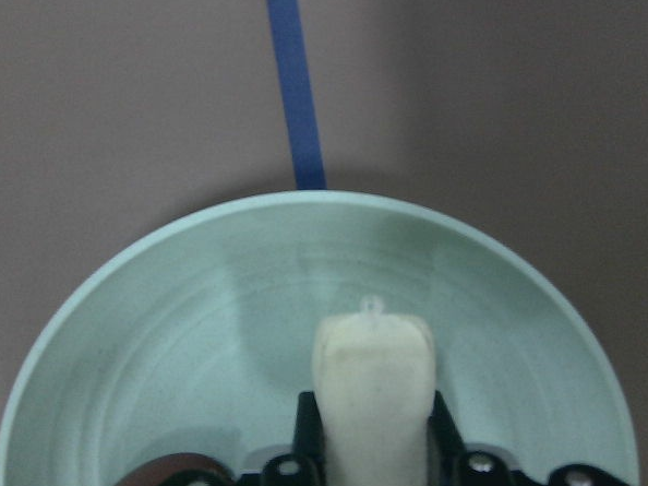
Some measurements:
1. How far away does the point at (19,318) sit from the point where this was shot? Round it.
I'd estimate 17 cm.
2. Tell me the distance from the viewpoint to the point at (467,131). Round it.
It's roughly 17 cm from the lens.
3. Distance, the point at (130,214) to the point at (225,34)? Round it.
About 7 cm.
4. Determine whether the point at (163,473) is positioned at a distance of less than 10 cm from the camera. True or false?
False.
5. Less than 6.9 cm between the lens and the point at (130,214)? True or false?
False.
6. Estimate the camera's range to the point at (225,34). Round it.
The point at (225,34) sits about 16 cm away.
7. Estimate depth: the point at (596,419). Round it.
About 16 cm.
